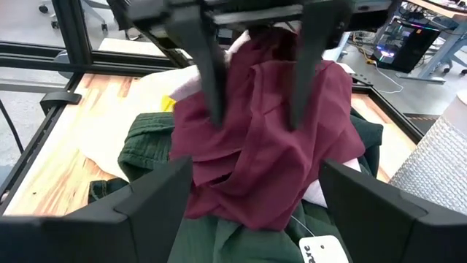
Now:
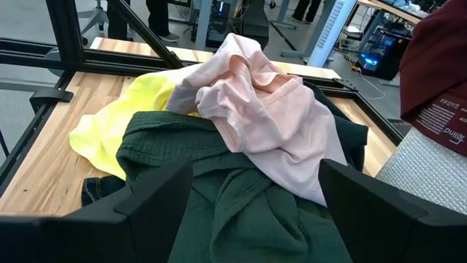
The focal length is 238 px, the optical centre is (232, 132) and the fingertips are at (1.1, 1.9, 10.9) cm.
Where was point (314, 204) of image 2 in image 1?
[324, 209]
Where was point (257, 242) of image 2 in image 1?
[262, 253]
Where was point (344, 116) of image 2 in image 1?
[356, 114]
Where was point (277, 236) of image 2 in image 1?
[283, 248]
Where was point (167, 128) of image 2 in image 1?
[171, 131]
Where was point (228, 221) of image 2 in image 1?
[232, 232]
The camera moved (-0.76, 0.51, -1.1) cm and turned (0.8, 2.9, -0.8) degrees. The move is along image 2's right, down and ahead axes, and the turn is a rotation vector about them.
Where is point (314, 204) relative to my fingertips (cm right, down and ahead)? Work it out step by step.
Same point in image 1: (324, 209)
Lens distortion: small
Corrected for the turn = (324, 209) rotated by (-0.8, -2.9, 0.8) degrees = (310, 212)
Parallax in y = 212 - 204 = 8 px, too small to triangulate
Estimated depth: about 20.7 cm
Right of the camera: about 7.3 cm
Down from the camera: about 6.3 cm
Offset = (right, down, depth) - fingertips = (7.3, 6.3, 20.7) - (1.1, 1.9, 10.9) = (6.2, 4.4, 9.8) cm
Would the fingertips close on that exact spot? no
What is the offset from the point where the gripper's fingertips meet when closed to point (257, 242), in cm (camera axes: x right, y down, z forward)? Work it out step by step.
Same point in image 1: (262, 253)
Lens distortion: small
Corrected for the turn = (262, 253) rotated by (-0.8, -2.9, 0.8) degrees = (248, 257)
Parallax in y = 257 - 242 = 15 px
Pixels from centre = 257 - 132 = 125 px
Depth = (focal length * move down - pixels from centre * move ahead) / parallax = (238 * 0.51 - 125 * (-1.1)) / 15 = (121.38 - (-137.5)) / 15 = 258.88 / 15 = 17.3 cm
Right of the camera = (x - centre x) * depth / focal length = (257 - 232) * 17.3 / 238 = 1.8 cm
Down from the camera = (y - centre y) * depth / focal length = (242 - 132) * 17.3 / 238 = 8.0 cm
Offset = (right, down, depth) - fingertips = (1.8, 8.0, 17.3) - (1.1, 1.9, 10.9) = (0.7, 6.1, 6.4) cm
Would the fingertips close on that exact spot? no
